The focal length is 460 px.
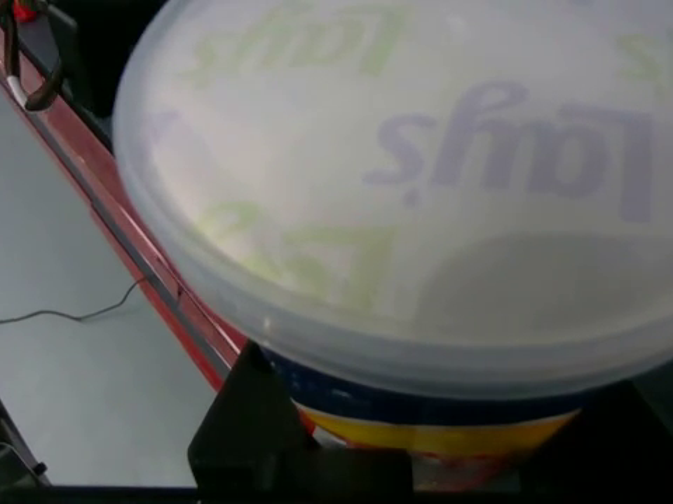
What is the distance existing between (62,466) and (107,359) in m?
0.27

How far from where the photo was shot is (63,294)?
4.649 ft

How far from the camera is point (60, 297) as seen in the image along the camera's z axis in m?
1.41

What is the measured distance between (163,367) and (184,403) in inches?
4.83

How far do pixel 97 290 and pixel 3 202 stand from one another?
0.56 metres

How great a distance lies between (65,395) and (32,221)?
0.64 metres

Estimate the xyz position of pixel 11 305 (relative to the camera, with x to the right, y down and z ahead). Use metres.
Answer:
(-0.944, 0.158, 1.419)

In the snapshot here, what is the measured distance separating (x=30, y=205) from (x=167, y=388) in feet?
2.89

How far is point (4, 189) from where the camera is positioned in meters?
1.68

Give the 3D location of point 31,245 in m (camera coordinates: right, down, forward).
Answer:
(-0.959, -0.020, 1.529)

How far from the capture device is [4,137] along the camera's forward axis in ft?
5.97

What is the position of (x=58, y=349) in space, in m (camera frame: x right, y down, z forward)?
(-0.761, 0.268, 1.325)

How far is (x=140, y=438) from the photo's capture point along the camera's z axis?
116.3 cm

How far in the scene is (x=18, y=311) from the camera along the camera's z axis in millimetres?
1407

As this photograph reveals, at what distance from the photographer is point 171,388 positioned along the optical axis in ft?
4.00

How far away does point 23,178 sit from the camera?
1.69 metres

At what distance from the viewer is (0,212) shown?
162.1 cm
